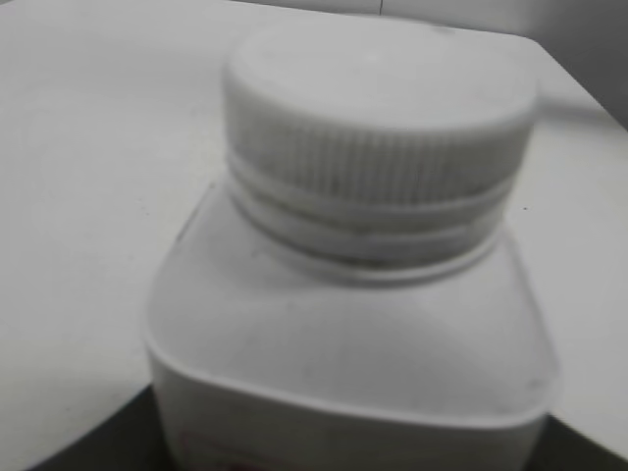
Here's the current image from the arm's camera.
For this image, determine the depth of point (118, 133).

roughly 0.293m

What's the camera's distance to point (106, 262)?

roughly 0.203m

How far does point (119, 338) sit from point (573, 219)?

roughly 0.230m

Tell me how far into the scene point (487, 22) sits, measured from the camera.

roughly 0.568m

